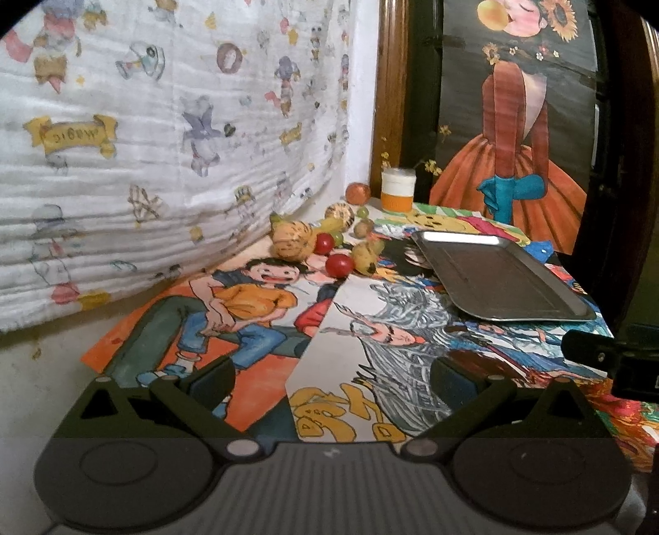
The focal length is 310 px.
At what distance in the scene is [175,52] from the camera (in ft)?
0.548

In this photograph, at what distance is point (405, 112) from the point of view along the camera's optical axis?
744mm

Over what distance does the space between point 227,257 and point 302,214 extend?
0.264 meters

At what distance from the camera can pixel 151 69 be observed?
156 mm

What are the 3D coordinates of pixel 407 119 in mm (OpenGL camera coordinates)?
(239, 521, -841)

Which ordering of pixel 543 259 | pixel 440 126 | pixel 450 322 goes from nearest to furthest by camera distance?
pixel 450 322 → pixel 543 259 → pixel 440 126

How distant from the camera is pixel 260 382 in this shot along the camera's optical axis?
18.7cm

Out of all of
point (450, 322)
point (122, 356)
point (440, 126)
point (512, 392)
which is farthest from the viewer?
point (440, 126)

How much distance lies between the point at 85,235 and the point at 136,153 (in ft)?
0.232

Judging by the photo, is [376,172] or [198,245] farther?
[376,172]

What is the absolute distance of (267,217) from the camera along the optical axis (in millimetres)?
399

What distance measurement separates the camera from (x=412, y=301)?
30.8cm

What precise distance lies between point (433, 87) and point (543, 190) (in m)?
0.512

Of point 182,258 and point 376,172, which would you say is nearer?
point 182,258

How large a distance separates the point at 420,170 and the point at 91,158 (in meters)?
0.981

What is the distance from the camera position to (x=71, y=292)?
6.12 inches

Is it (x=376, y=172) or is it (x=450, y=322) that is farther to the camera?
(x=376, y=172)

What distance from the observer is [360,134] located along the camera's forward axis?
2.485 ft

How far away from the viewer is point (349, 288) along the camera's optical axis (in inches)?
12.31

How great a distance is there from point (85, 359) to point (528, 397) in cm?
26.0

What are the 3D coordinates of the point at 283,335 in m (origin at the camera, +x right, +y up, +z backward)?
(-0.039, -0.040, -0.243)

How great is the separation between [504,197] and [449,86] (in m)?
0.422

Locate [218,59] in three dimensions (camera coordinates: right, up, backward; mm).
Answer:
(-105, 211, -212)
